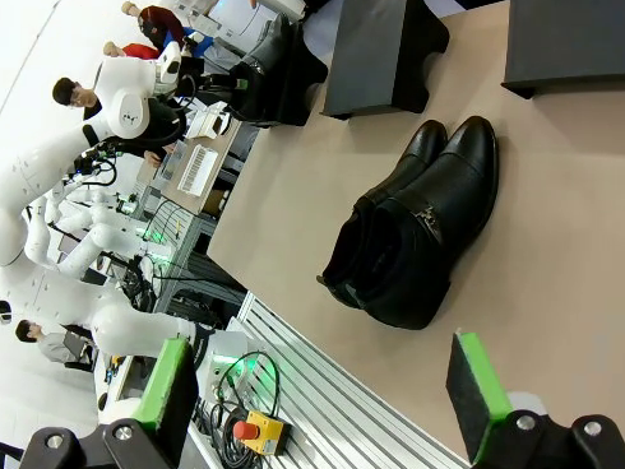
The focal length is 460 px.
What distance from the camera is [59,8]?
3.98m

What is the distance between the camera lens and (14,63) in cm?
401.1

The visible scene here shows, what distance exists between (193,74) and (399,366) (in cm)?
76.0

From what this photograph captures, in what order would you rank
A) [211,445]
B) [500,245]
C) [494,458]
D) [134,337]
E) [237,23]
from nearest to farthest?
[494,458], [500,245], [134,337], [211,445], [237,23]

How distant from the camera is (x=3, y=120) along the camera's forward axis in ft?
13.76

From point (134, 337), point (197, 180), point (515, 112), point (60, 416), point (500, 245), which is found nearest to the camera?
point (500, 245)

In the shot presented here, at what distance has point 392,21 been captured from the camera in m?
0.67

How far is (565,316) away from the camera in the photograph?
1.249ft

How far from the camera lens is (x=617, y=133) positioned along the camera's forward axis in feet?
1.27

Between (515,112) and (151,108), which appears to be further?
(151,108)

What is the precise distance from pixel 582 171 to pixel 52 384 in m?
4.35

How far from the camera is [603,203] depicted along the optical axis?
383mm

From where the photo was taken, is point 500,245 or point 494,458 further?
point 500,245

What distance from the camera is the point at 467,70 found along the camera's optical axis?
62.5cm

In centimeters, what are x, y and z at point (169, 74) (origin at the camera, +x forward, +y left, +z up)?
(91.5, 30.6, 34.0)

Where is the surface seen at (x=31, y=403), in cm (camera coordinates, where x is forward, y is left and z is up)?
(311.4, 227.6, -139.5)

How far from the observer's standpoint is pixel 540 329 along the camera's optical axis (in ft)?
1.31

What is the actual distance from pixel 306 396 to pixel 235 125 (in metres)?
1.50

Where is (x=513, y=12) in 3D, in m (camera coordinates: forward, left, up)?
(0.458, -0.233, 0.255)

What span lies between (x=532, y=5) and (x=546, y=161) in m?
0.18

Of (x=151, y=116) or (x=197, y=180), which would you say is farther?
(x=197, y=180)

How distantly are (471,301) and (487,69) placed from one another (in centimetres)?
32.7

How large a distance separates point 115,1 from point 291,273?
4.70 m
